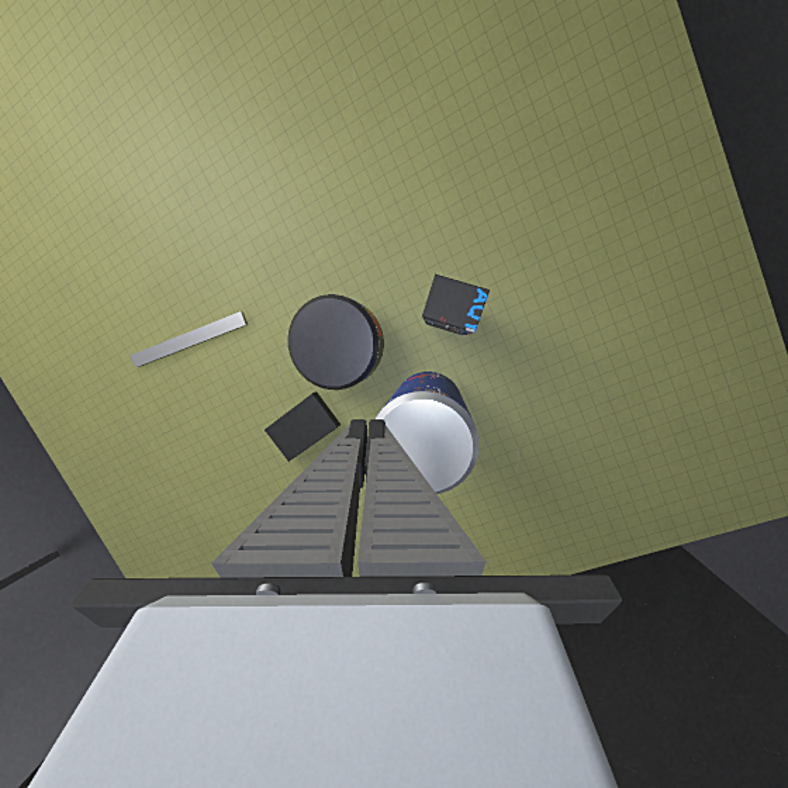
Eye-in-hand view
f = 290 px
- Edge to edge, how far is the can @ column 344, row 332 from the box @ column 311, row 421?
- approximately 0.6 in
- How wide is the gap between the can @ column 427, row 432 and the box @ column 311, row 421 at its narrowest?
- approximately 2.4 in
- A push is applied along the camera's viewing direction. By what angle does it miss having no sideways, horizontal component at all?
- approximately 13 degrees
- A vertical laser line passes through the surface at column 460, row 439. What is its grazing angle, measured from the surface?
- approximately 90 degrees
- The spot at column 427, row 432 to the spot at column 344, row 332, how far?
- approximately 5.1 in
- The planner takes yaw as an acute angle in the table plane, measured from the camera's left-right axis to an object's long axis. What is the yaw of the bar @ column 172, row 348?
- approximately 18 degrees
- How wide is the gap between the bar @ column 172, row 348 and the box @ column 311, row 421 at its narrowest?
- approximately 3.8 in
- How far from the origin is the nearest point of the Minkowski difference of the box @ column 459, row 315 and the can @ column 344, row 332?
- approximately 1.7 in
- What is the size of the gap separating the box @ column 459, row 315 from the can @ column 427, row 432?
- approximately 1.6 in
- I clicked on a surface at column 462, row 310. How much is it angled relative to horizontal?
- approximately 0 degrees
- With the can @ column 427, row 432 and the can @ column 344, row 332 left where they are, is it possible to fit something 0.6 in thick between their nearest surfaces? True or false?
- true
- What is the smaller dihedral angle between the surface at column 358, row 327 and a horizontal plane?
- approximately 0 degrees
